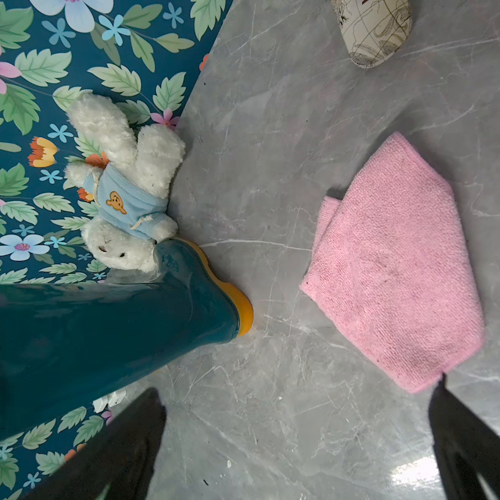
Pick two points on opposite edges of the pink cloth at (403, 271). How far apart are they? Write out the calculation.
True span ≈ 14.2 cm
Edge pixels: (340, 331), (459, 219)
Span in the image = √((459 − 340)² + (331 − 219)²) = 163 px
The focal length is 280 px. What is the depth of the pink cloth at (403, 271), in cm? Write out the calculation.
Depth = focal length × true span / span in the image = 280 × 14.2 / 163 = 24.4 cm
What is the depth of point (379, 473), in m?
0.286
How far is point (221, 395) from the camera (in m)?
0.456
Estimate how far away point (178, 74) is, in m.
0.457
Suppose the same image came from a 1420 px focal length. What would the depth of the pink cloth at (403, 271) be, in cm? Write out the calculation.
Depth = focal length × true span / span in the image = 1420 × 14.2 / 163 = 123.7 cm
